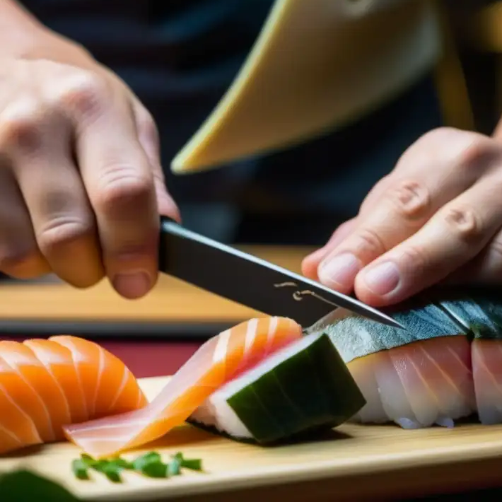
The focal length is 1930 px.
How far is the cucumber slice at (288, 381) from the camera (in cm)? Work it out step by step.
Endpoints: (189, 420), (329, 336)
Actual span ≈ 6.8 cm
Span in the image = sqrt((329 - 189)^2 + (420 - 336)^2) = 163 px
Depth = focal length * actual span / span in the image = 1930 * 6.8 / 163 = 80.5 cm
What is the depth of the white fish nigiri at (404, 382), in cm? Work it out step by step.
Endpoints: (350, 372), (472, 373)
Actual span ≈ 5.3 cm
Span in the image = sqrt((472 - 350)^2 + (373 - 372)^2) = 122 px
Depth = focal length * actual span / span in the image = 1930 * 5.3 / 122 = 83.8 cm
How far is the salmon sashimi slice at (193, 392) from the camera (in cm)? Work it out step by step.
Endpoints: (84, 452), (297, 323)
Actual span ≈ 10.6 cm
Span in the image = sqrt((297 - 84)^2 + (452 - 323)^2) = 249 px
Depth = focal length * actual span / span in the image = 1930 * 10.6 / 249 = 82.2 cm
